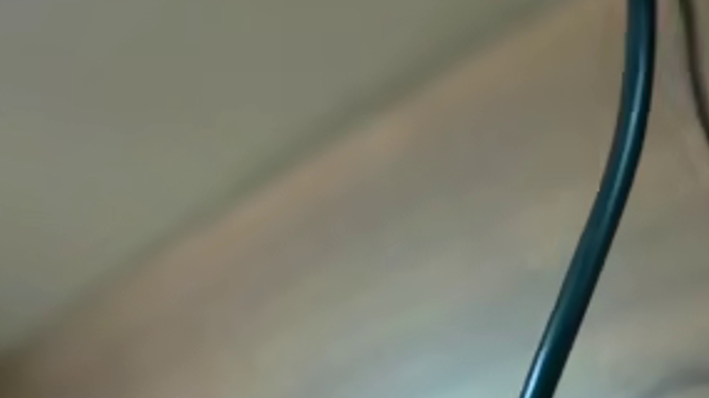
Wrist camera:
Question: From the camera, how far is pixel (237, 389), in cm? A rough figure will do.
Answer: I'd estimate 65 centimeters.

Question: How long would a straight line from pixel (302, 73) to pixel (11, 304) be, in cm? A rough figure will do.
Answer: The distance is about 45 centimeters.

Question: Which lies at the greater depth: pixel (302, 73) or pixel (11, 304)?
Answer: Pixel (11, 304) is the farther one.

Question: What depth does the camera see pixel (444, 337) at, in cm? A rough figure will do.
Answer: It's 52 centimeters away.

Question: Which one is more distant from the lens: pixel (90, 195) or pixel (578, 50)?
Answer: Pixel (90, 195) is farther.

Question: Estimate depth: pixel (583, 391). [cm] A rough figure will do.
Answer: 43 centimeters or so.

